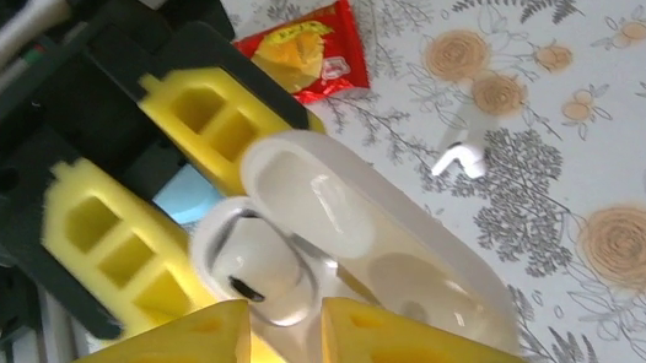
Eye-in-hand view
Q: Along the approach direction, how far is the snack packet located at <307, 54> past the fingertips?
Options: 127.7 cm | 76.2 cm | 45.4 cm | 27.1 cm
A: 27.1 cm
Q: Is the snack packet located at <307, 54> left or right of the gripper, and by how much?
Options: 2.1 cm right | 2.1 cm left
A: 2.1 cm right
